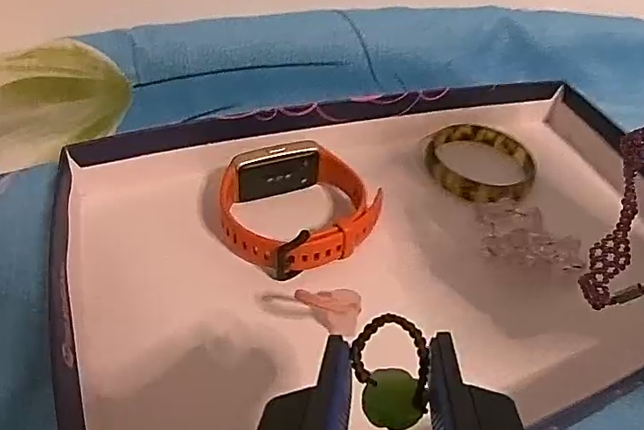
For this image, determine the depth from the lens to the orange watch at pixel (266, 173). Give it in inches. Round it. 10 in or so.
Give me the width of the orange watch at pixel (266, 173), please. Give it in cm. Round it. Maybe 7 cm.
